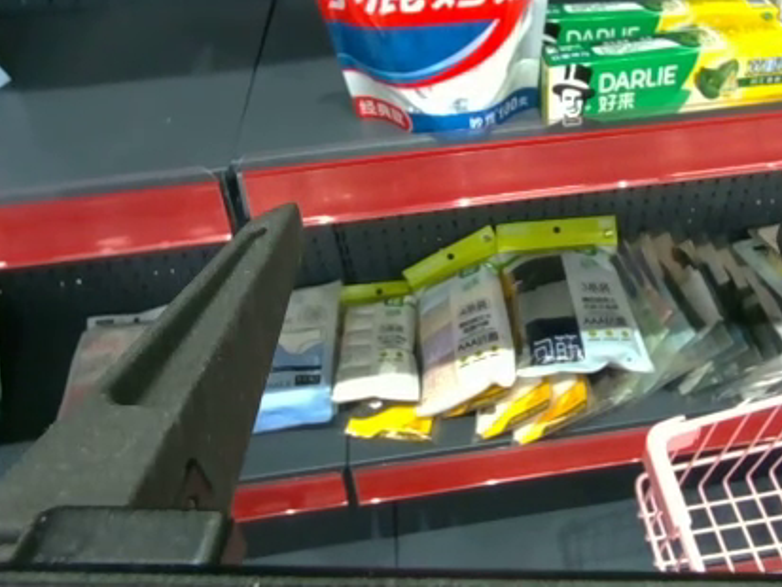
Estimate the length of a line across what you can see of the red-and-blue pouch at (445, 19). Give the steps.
Actual span ≈ 13.1 cm
Edges: (324, 19), (542, 19)
Apparent span = 542 − 324 = 218 px
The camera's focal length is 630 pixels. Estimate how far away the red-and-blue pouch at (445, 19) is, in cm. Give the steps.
Distance from the camera = focal length × actual span / apparent span = 630 × 13.1 / 218 = 37.9 cm
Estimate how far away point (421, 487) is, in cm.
71.6
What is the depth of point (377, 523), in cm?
101.4
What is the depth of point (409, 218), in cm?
82.5
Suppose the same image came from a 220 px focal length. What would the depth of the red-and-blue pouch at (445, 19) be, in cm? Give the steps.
Distance from the camera = focal length × actual span / apparent span = 220 × 13.1 / 218 = 13.2 cm
